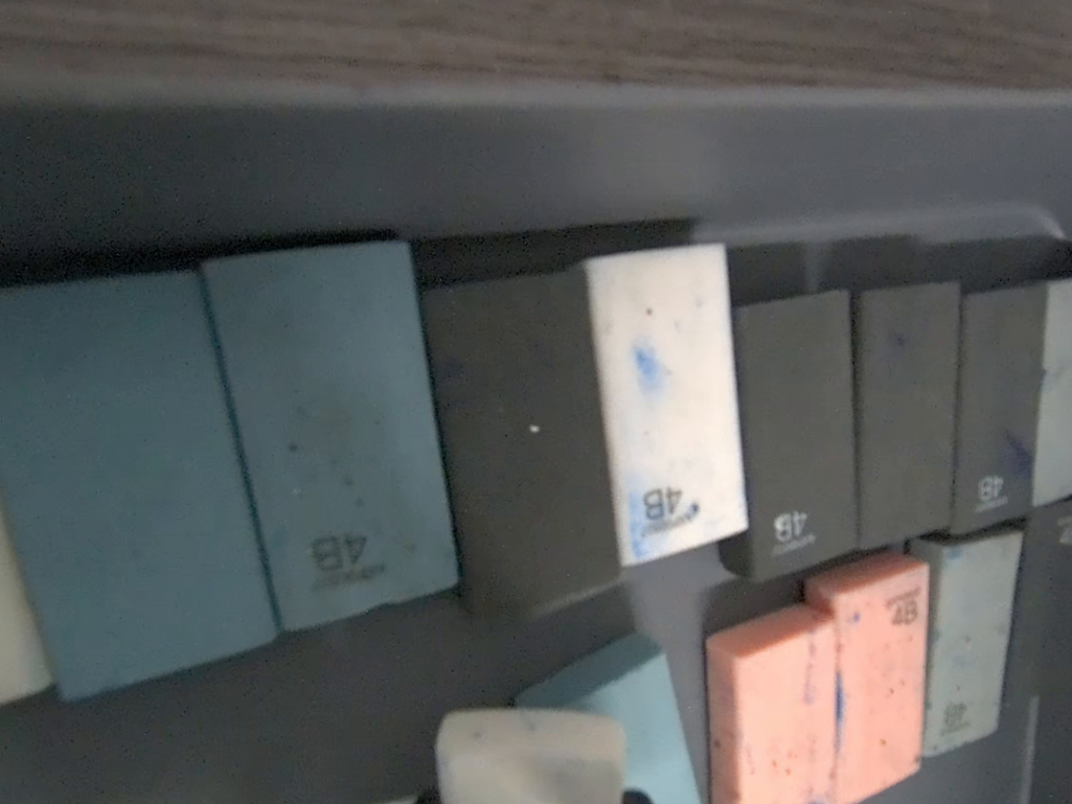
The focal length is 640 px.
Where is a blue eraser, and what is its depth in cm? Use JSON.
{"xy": [315, 314], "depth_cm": 7.7}
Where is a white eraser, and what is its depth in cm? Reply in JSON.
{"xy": [533, 766], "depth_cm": 7.9}
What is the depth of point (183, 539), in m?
0.08
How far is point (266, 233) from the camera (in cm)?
7.7
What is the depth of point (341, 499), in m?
0.08
